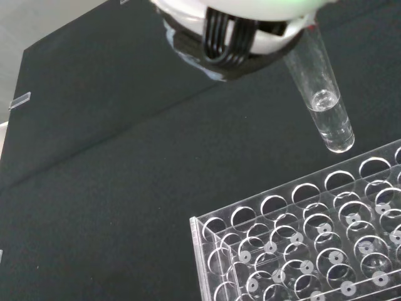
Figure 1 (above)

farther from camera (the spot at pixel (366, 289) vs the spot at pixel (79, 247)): the spot at pixel (79, 247)
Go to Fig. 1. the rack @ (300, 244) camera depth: 31.9 cm
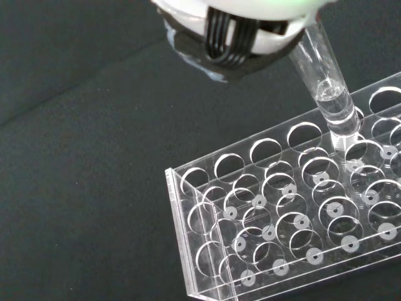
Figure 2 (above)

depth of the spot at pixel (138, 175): 34.4 cm
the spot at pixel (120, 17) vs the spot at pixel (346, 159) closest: the spot at pixel (346, 159)
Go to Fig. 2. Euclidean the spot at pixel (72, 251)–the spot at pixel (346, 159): 23.8 cm
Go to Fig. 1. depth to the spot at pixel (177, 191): 40.6 cm
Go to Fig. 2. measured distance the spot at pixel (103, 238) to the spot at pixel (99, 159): 8.0 cm
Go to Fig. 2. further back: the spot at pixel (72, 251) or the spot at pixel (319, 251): the spot at pixel (72, 251)
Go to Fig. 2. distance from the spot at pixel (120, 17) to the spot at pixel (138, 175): 21.6 cm
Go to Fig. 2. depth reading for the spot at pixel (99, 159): 37.1 cm
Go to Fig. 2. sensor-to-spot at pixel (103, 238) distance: 32.9 cm
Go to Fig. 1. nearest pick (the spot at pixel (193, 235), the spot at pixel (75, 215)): the spot at pixel (193, 235)
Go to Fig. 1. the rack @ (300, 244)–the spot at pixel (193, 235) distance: 9.4 cm
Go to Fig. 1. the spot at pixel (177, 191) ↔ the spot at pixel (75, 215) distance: 13.3 cm
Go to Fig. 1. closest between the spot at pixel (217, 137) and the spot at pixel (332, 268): the spot at pixel (332, 268)
